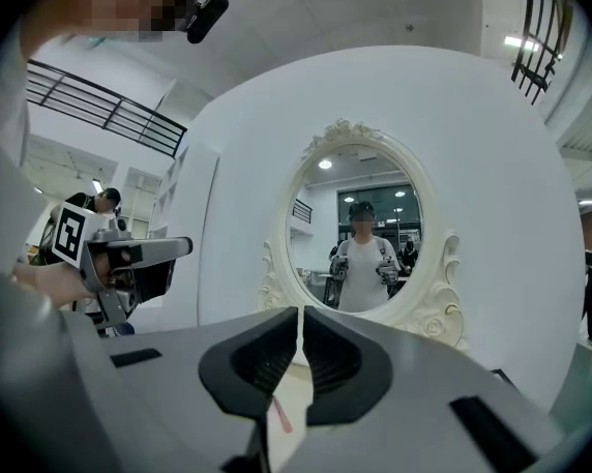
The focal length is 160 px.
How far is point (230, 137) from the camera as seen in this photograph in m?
1.077

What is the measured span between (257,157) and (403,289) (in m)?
0.879

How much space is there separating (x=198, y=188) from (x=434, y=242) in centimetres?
128.2

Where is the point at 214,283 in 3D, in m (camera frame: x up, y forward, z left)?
(-0.277, 0.863, 0.482)

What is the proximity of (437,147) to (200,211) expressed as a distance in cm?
129.2

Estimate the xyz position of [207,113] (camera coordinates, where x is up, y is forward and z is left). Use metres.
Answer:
(1.848, 1.836, 1.377)

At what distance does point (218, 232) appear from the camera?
35.56 inches

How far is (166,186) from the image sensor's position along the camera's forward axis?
1.222 metres

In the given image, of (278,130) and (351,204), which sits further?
(278,130)

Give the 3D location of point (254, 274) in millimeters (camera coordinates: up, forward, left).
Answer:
(-168, 672, 184)

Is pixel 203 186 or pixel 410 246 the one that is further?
pixel 203 186

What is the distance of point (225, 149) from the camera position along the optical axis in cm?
107.7

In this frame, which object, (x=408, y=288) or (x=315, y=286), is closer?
(x=408, y=288)

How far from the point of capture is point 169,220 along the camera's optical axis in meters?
0.828

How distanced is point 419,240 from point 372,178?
0.813ft

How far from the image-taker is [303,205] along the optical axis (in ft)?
1.956

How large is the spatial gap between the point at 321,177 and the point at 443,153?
42.0 centimetres

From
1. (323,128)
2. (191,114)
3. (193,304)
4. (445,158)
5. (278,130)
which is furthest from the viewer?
(191,114)

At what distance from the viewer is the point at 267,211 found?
67.9 centimetres

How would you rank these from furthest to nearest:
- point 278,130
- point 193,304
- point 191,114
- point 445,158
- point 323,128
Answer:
point 191,114 > point 193,304 > point 278,130 > point 323,128 > point 445,158

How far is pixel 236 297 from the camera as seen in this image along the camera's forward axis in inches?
28.62

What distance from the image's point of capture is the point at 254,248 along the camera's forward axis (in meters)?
0.693

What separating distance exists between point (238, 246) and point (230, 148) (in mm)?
773
